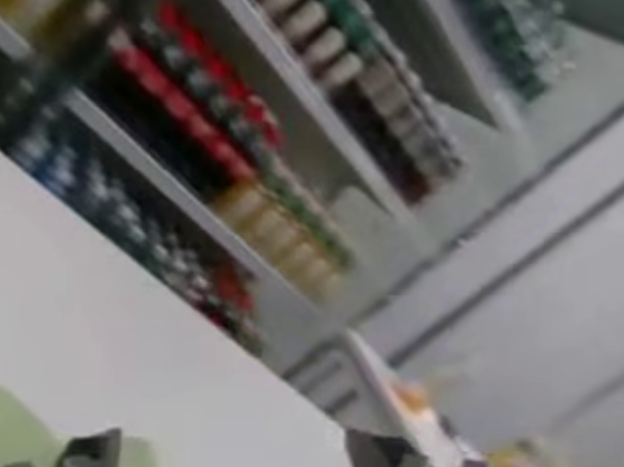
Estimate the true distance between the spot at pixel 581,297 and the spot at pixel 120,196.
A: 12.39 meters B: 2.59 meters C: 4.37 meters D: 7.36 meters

B: 2.59 meters

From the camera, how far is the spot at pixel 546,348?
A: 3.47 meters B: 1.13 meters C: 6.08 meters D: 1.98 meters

A: 3.47 meters

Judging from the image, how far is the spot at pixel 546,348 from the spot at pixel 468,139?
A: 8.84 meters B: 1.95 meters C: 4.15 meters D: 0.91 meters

B: 1.95 meters

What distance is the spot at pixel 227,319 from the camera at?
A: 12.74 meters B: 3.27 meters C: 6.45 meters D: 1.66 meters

D: 1.66 meters

